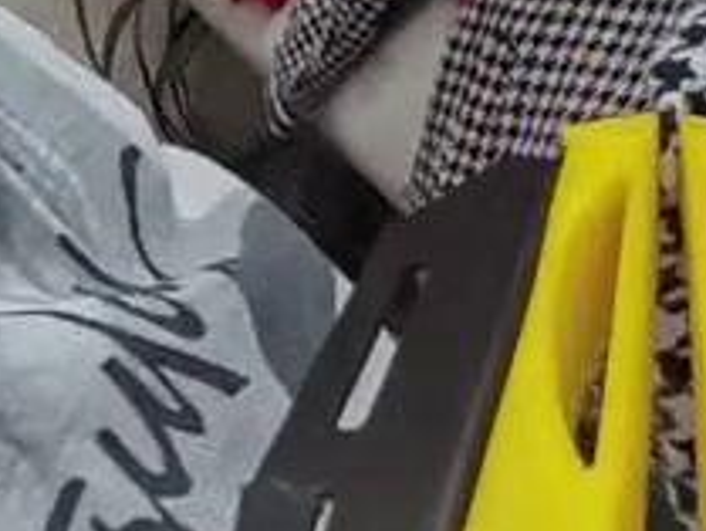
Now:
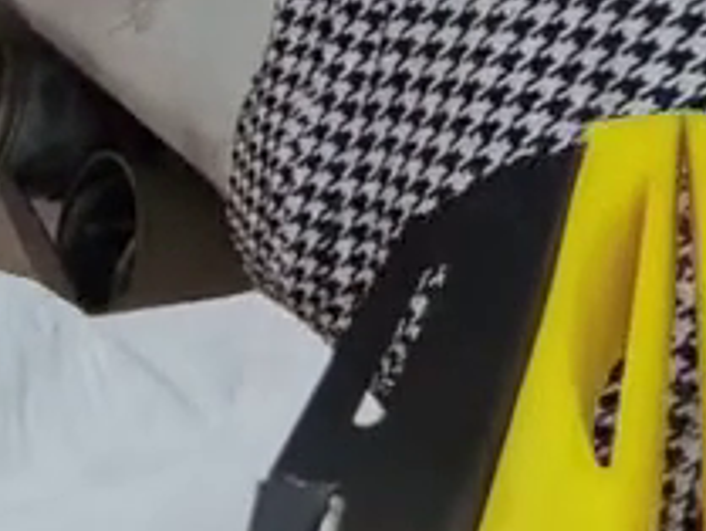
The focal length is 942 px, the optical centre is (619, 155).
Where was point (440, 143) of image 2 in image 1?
hidden
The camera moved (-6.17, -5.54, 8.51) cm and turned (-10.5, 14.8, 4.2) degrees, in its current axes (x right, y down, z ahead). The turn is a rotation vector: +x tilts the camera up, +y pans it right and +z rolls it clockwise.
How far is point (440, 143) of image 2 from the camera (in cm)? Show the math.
Same point in image 1: hidden, so can't triangulate
Estimated depth ≈ 31.4 cm
